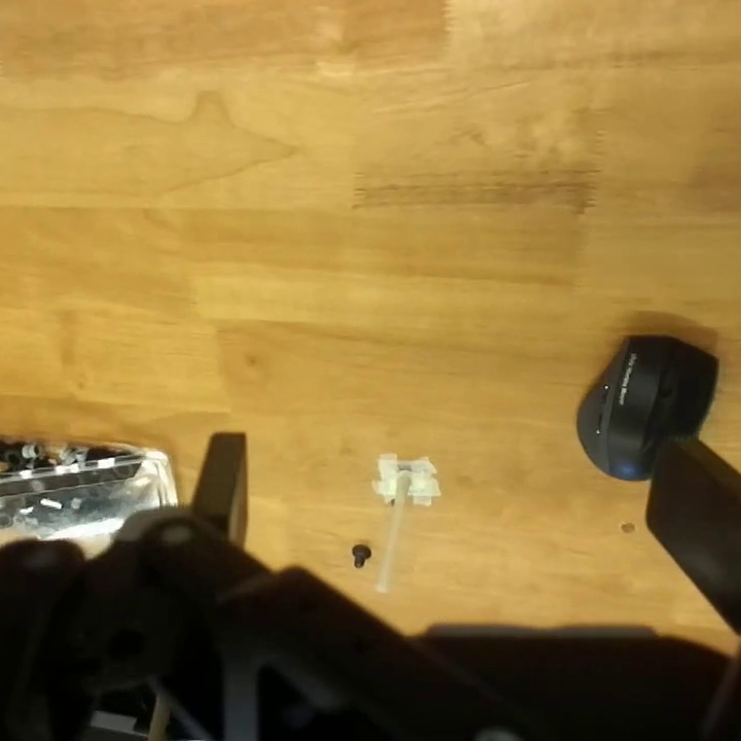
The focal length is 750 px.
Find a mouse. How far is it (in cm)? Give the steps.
Position in the image: (640, 402)
Endpoints: (602, 470), (689, 344)
Apparent size = √((689 - 602)² + (470 - 344)²) = 153 px
True size ≈ 9.2 cm
Distance = focal length × true size / apparent size = 750 × 9.2 / 153 = 45.1 cm
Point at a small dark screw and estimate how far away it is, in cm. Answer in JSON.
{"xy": [360, 555], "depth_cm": 59.0}
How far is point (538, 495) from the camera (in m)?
0.528
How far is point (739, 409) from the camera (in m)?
0.460
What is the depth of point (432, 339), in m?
0.486
